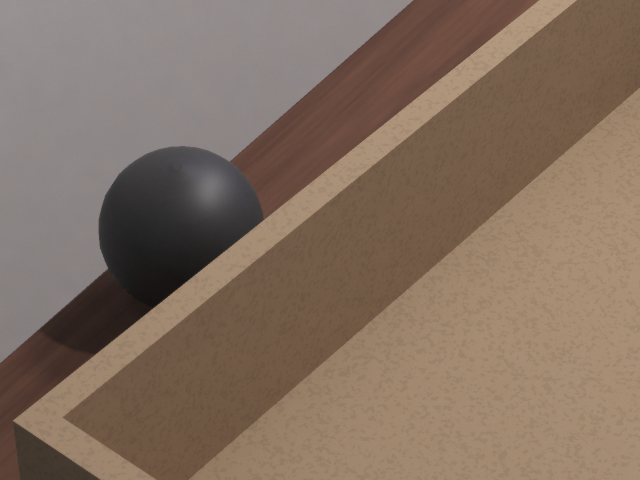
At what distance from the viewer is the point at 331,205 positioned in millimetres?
760

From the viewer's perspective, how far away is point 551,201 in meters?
0.86

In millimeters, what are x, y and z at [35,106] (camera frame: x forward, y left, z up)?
(1307, 156, 73)

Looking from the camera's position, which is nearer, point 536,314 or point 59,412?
point 59,412

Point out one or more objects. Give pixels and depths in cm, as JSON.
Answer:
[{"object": "ball", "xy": [173, 219], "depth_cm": 78.8}]

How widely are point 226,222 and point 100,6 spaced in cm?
54.8

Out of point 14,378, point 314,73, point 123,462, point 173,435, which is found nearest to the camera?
point 123,462

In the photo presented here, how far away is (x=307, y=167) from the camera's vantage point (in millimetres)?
882

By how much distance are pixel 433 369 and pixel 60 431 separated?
163mm

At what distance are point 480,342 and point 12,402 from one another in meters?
0.16

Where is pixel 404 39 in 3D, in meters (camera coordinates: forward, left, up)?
(0.937, -0.033, 0.079)

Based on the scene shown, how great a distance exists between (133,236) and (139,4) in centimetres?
57.7

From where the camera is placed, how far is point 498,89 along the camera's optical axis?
0.82m

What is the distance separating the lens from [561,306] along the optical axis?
82.5 centimetres

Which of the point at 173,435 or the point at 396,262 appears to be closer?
the point at 173,435

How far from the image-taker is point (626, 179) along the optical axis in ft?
2.87

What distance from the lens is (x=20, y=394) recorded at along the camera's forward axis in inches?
31.44

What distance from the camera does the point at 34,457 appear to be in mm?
692
